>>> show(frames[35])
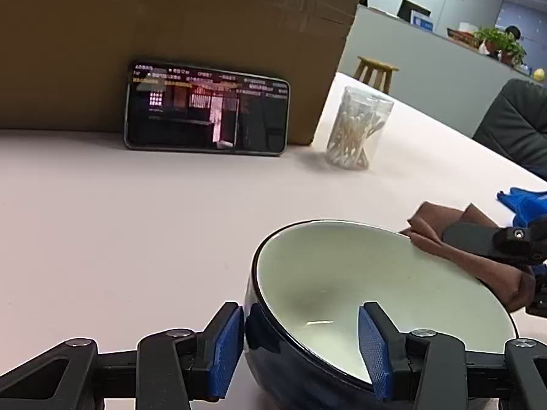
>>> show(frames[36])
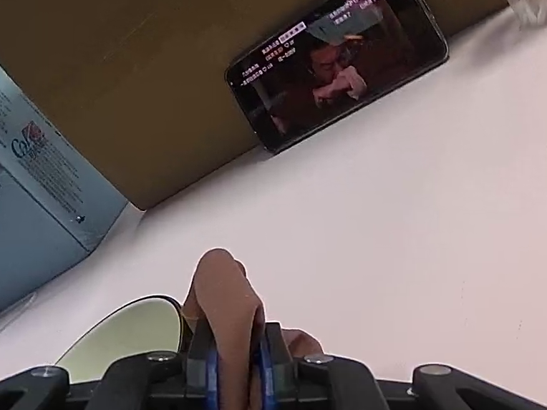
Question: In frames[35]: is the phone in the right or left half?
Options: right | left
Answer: left

